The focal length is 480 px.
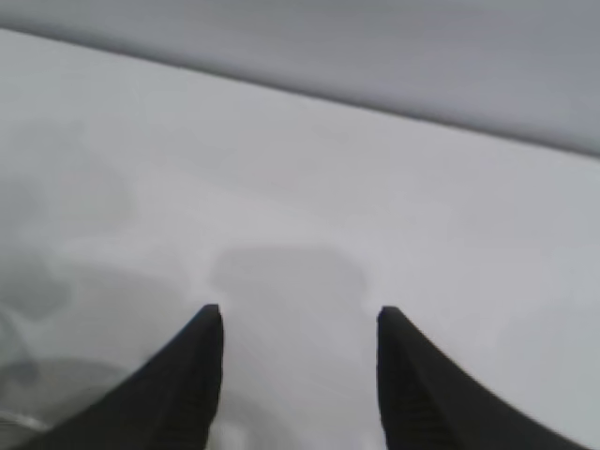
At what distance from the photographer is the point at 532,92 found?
26.5cm

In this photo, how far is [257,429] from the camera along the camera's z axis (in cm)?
20.6

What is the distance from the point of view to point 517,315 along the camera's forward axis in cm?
22.9

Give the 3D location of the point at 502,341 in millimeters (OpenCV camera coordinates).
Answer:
(92, 59, 223)

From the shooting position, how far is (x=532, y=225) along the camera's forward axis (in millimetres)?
253

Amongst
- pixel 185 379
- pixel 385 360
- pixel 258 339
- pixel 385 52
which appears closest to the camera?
pixel 185 379

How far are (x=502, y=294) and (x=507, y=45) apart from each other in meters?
0.125

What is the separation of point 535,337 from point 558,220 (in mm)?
68

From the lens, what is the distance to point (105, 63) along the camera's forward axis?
298 millimetres

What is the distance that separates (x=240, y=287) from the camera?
0.223 meters

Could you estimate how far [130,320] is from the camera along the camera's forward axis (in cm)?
21.4

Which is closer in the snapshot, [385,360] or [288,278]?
[385,360]

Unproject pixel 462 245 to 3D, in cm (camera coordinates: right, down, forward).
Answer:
(8.1, 1.5, 24.4)

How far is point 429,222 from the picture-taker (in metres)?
0.249

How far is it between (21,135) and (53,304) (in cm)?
10.1

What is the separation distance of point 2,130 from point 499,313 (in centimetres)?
27.1

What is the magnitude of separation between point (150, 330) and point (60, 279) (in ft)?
0.162

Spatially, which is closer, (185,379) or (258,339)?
(185,379)

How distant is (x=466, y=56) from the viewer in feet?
0.839

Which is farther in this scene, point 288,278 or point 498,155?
point 498,155

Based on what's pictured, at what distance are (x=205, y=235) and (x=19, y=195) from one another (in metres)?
0.094

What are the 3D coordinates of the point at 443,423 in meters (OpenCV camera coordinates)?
(0.022, 0.032, 0.074)

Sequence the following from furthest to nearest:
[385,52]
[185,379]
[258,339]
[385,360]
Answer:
[385,52] > [258,339] > [385,360] > [185,379]
